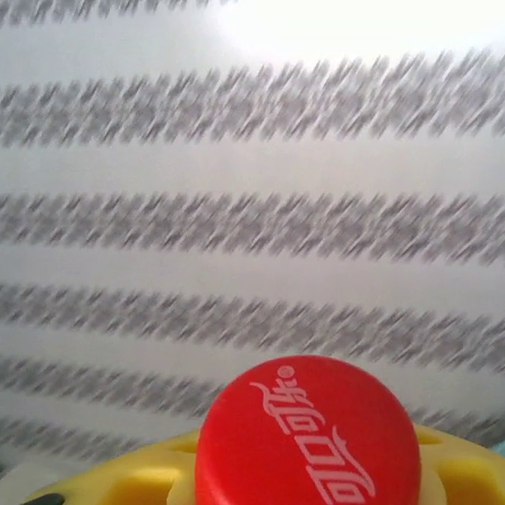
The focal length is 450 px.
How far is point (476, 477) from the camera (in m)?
0.07
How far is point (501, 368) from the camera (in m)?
0.51
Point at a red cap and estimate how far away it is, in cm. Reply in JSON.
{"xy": [308, 455], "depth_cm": 5.5}
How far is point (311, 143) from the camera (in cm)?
48.0
